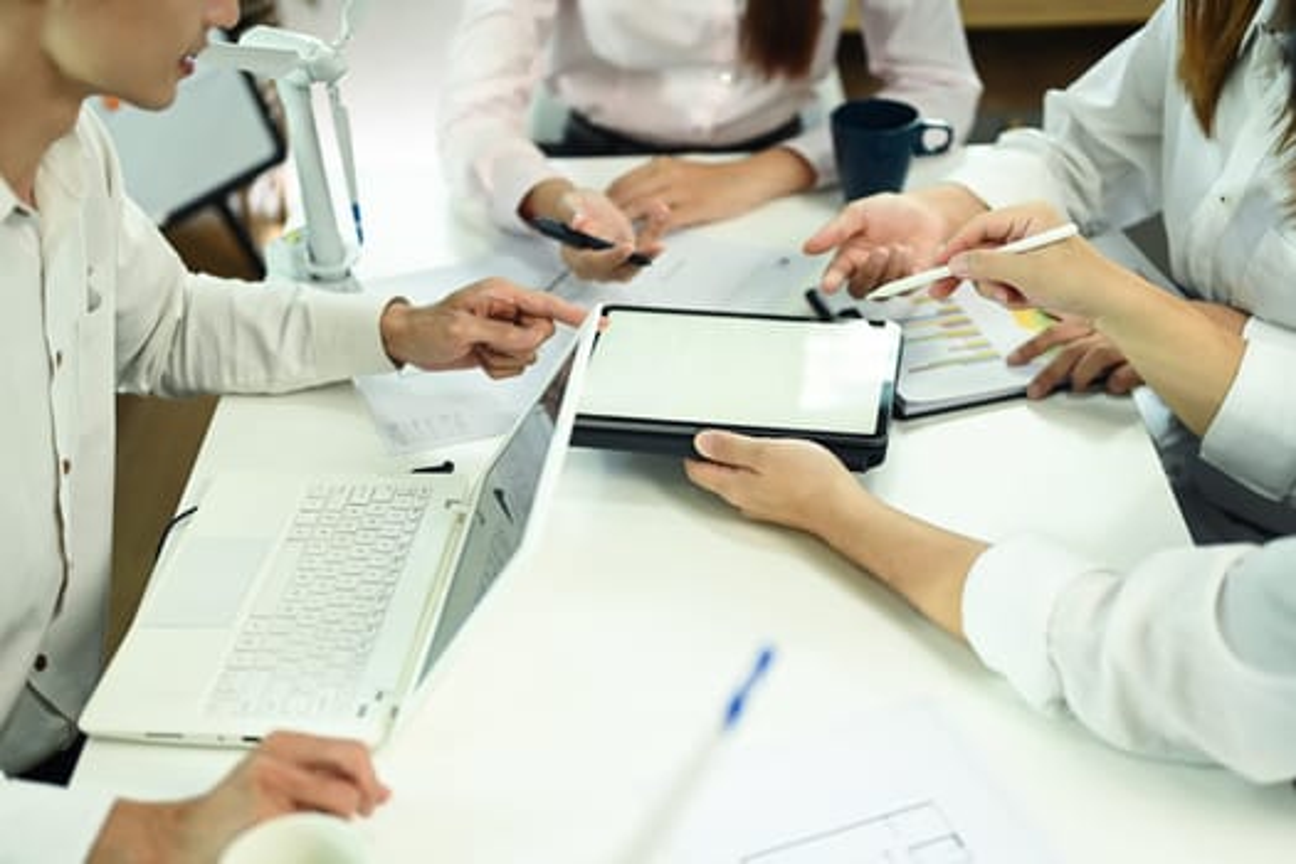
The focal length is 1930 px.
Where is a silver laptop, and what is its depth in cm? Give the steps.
Position in the image: (329, 588)
Edges: (87, 731), (566, 445)
Span in the image = sqrt((566 - 87)^2 + (731 - 445)^2) = 558 px
Physical span: about 41.3 cm
Depth = focal length * physical span / span in the image = 1930 * 41.3 / 558 = 142.8 cm
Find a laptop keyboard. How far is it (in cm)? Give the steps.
Position in the image: (322, 603)
Edges: (257, 714), (391, 482)
Span in the image = sqrt((391 - 257)^2 + (714 - 482)^2) = 268 px
Physical span: about 20.0 cm
Depth = focal length * physical span / span in the image = 1930 * 20.0 / 268 = 144.0 cm
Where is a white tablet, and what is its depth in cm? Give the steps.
Position in the image: (739, 381)
Edges: (586, 378), (894, 383)
Span in the image = sqrt((894 - 586)^2 + (383 - 378)^2) = 308 px
Physical span: about 25.7 cm
Depth = focal length * physical span / span in the image = 1930 * 25.7 / 308 = 161.0 cm
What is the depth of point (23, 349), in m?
1.455
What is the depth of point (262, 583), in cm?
146.0
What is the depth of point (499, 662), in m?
1.419
